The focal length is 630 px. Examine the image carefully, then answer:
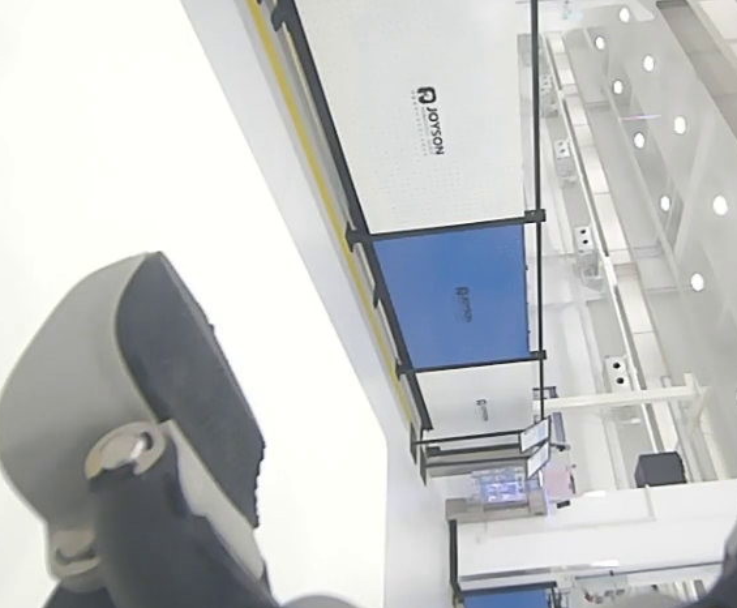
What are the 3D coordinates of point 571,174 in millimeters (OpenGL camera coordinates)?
(2093, 1332, -5957)

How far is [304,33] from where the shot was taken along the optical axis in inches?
91.94

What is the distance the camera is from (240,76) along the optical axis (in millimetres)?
2161

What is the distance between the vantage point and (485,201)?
9.089 ft

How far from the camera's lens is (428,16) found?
2212 millimetres

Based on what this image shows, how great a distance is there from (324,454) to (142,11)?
1.710 feet

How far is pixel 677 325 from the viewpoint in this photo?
507.7 cm

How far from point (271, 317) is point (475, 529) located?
12.358ft

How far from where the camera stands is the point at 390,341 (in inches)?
137.59

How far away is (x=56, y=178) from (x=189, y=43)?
0.210 m

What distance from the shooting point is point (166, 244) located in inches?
17.20

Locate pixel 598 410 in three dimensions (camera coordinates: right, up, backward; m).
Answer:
(1.925, -0.903, -4.946)

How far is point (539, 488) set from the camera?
4144 mm

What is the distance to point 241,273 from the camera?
1.837ft

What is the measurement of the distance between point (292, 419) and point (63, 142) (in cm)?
39.2

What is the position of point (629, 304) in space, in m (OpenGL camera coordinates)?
(2.379, -0.020, -5.273)

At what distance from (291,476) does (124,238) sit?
1.112 feet
